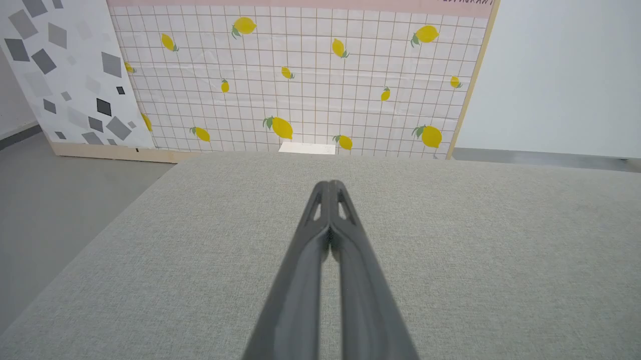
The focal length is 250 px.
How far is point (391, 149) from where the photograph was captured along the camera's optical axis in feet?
3.23

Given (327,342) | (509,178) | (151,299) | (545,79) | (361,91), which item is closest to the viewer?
(327,342)

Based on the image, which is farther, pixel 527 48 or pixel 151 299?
pixel 527 48

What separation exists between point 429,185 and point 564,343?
229 mm

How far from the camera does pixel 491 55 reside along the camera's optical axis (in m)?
0.95

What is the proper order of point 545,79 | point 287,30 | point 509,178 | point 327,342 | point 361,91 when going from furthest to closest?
point 545,79 → point 361,91 → point 287,30 → point 509,178 → point 327,342

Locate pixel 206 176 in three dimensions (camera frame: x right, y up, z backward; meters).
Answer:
(-0.193, -0.009, -0.411)

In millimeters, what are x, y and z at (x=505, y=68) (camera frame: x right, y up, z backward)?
(754, 419, -969)

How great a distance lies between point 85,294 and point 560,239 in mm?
538

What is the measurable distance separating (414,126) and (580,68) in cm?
75.9

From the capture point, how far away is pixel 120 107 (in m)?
0.96

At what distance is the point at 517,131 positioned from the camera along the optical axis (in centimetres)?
110.6

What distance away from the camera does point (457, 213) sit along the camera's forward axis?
0.32 metres

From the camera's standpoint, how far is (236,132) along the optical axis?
99.3 centimetres

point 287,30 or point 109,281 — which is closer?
point 109,281

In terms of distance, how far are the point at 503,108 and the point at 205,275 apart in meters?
1.28

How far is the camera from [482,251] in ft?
0.89

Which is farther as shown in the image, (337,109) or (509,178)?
(337,109)

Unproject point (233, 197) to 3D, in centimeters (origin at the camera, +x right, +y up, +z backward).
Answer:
(-12.7, -3.8, -35.5)

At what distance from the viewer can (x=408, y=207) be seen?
13.11 inches

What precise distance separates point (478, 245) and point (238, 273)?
0.27 meters

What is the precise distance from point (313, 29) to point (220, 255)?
75.6cm

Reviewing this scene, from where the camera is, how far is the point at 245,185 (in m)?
0.38
